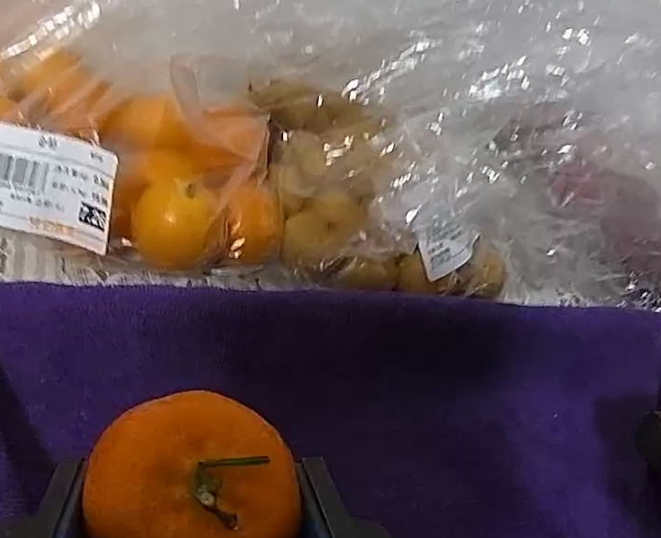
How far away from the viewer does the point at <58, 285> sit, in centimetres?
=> 14.9 cm
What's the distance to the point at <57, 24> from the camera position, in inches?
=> 6.7 in
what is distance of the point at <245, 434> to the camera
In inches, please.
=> 3.7 in
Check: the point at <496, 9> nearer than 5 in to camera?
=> nope
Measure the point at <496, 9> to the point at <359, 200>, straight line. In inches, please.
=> 3.8 in
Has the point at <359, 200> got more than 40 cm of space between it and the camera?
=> nope
